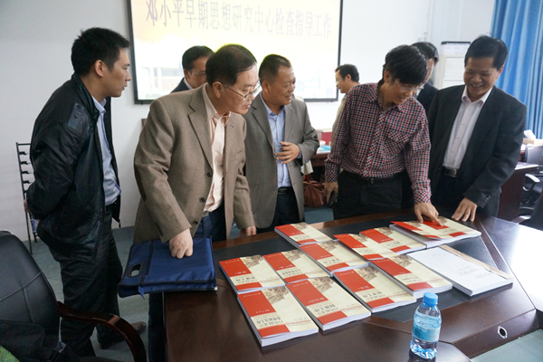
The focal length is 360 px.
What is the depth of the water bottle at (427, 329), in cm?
89.4
